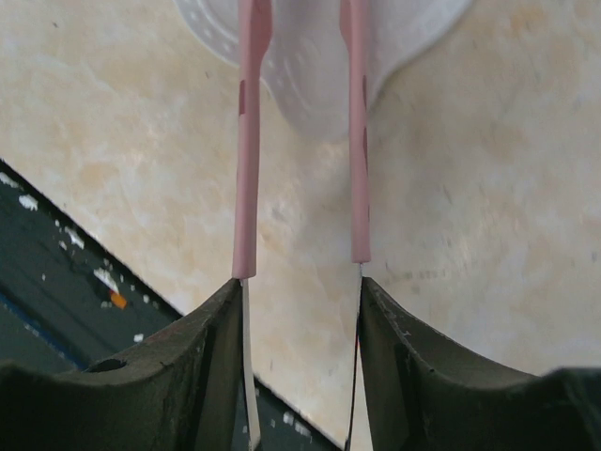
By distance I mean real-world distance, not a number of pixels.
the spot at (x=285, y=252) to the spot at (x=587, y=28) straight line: 6 inches.
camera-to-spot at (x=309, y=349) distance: 8 inches.
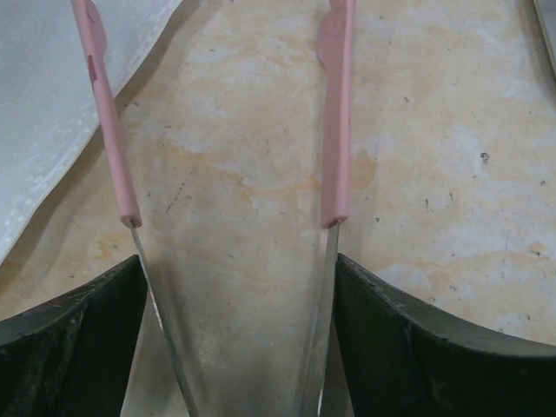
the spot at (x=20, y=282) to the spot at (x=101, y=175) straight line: 2 inches.
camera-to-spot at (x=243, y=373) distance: 5 inches.
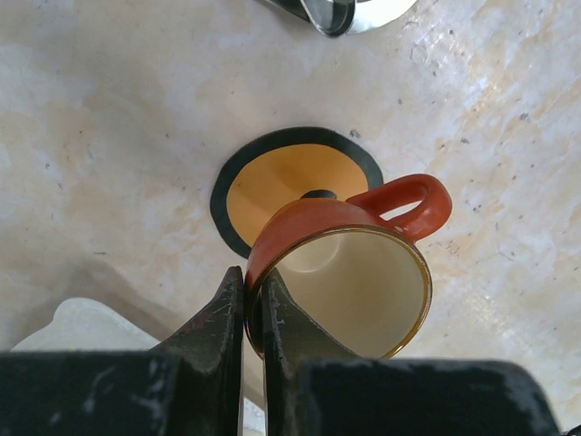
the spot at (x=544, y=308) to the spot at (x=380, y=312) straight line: 7 inches.
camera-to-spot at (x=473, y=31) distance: 7 inches.
